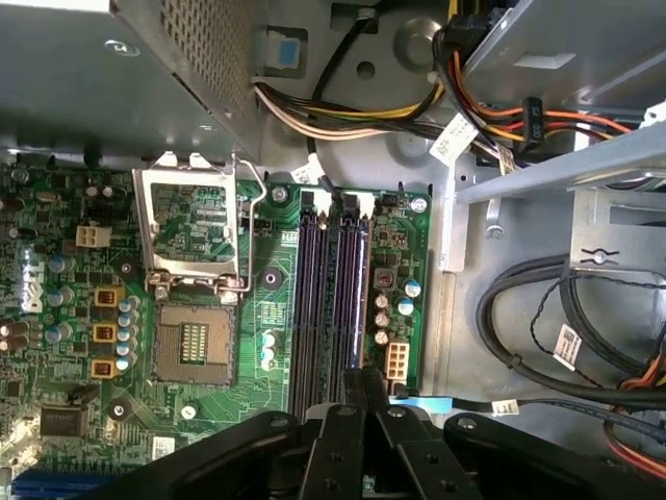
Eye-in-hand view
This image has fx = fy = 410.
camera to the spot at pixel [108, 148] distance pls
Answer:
Around 196 millimetres.
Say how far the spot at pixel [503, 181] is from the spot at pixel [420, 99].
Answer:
Around 84 millimetres.
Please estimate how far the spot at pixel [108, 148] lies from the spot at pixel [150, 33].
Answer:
Around 135 millimetres.
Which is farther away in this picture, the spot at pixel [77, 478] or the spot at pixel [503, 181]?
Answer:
The spot at pixel [77, 478].
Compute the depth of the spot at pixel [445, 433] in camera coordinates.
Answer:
Around 104 millimetres.
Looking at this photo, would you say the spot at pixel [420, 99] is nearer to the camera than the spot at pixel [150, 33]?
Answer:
No.
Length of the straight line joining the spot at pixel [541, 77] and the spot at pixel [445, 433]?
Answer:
Around 148 millimetres.
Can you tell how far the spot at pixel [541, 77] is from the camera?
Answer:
Around 170 millimetres.
